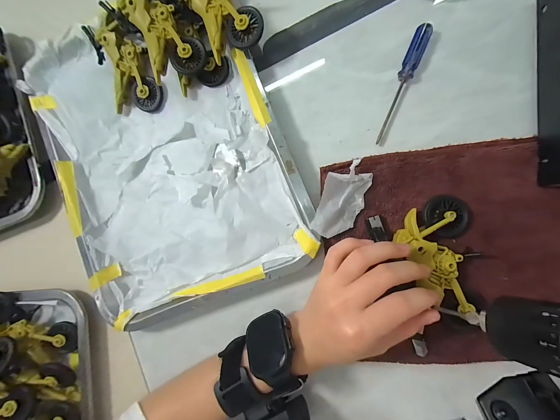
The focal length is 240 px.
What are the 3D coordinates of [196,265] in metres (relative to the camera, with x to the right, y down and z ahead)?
(-0.093, 0.062, 0.267)

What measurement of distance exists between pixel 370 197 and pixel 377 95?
0.108 m

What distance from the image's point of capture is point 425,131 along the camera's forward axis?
0.778 ft

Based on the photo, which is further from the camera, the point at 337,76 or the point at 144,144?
the point at 144,144

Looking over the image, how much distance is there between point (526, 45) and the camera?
0.225 meters

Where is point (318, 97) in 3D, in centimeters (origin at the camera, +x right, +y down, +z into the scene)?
(4.1, -12.0, 25.4)

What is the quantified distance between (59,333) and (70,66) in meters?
0.318

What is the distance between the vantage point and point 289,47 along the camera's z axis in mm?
262

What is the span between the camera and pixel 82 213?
0.900 feet

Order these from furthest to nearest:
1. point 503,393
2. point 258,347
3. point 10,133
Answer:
point 10,133 > point 258,347 > point 503,393

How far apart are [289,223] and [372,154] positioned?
0.360 feet

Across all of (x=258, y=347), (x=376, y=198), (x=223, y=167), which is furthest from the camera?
(x=223, y=167)

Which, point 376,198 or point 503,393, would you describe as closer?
point 503,393

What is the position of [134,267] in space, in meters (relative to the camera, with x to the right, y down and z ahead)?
(-0.168, 0.067, 0.276)

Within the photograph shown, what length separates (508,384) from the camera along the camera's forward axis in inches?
5.75

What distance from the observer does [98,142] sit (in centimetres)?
28.7

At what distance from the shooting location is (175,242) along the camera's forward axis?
271mm

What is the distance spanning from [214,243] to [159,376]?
17.3 cm

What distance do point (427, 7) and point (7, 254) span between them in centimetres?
55.5

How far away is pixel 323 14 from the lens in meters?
0.260

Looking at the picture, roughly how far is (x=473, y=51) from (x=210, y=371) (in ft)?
1.345

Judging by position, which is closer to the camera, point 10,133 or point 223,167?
point 223,167

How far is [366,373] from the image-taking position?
0.793 ft
